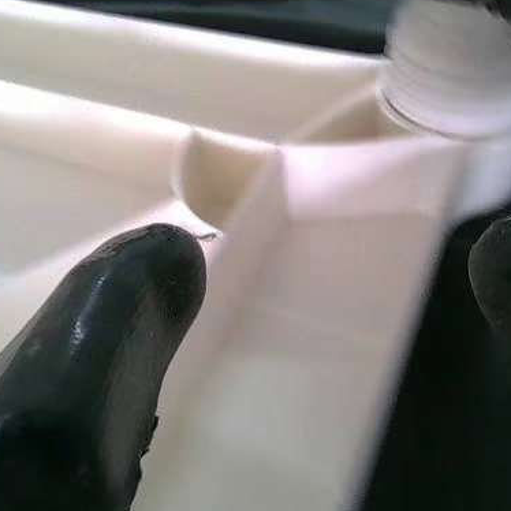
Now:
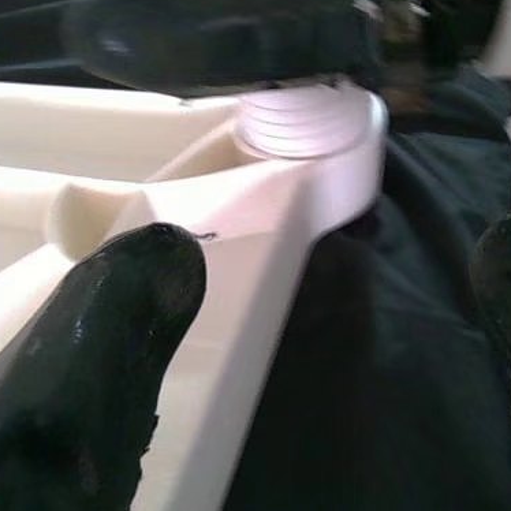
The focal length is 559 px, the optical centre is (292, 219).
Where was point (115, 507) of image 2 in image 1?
on the gripper
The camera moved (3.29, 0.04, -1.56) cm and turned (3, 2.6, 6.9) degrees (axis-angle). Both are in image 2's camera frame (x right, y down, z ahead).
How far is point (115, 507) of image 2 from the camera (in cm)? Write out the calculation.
Match in image 1: it moves with the camera, so can't triangulate
Depth: about 6.8 cm
